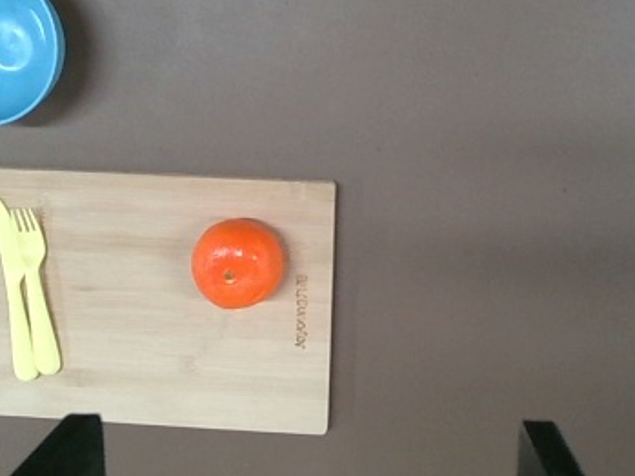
the orange at (239, 258) - width (cm): 7.6
